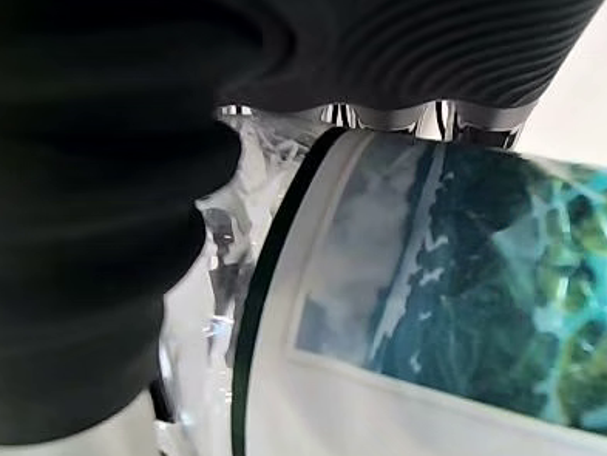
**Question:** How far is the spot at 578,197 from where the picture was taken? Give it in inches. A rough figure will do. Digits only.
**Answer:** 3

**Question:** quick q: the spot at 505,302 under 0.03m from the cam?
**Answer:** No

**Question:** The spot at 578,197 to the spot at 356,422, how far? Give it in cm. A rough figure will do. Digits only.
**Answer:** 5

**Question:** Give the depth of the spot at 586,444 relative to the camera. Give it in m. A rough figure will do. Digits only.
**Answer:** 0.06

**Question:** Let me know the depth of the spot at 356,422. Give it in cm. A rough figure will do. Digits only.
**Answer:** 7

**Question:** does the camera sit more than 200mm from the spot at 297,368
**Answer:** No

